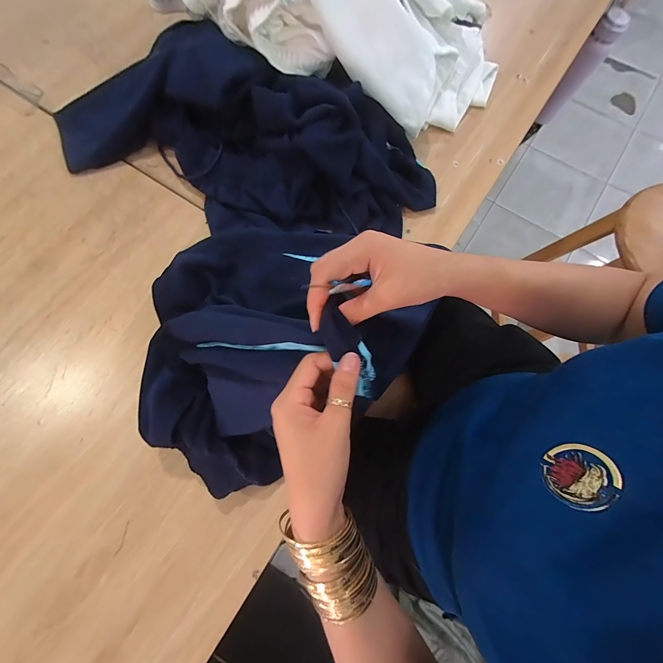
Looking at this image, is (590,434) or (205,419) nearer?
(590,434)

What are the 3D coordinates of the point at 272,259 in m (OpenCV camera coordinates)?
(-0.080, -0.097, 0.407)

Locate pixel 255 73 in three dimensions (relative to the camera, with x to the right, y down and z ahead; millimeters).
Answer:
(-98, -332, 392)

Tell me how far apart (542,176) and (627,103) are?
670 millimetres

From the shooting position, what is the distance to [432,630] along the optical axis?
37.0 centimetres

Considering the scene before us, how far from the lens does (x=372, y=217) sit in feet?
1.52

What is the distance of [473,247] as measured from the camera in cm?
133.6

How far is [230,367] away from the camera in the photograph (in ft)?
1.04

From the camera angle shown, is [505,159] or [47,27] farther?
[47,27]

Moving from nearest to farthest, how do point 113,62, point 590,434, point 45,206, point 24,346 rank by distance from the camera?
point 590,434
point 24,346
point 45,206
point 113,62

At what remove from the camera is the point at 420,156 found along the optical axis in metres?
0.51

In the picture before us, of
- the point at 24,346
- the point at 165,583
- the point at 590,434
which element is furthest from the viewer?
the point at 24,346

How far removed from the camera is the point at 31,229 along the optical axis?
47.2cm

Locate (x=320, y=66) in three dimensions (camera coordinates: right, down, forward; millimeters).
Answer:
(-15, -363, 416)

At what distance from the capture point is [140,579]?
35.2cm

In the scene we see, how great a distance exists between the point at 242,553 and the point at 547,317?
0.43 metres

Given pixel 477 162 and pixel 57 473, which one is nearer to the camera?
pixel 57 473

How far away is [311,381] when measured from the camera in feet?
0.76

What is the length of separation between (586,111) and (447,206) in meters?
1.81

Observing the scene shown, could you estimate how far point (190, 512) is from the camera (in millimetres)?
372

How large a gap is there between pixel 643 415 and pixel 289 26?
1.800 feet

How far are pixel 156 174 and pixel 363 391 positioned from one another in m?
0.51

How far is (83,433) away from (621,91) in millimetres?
2562
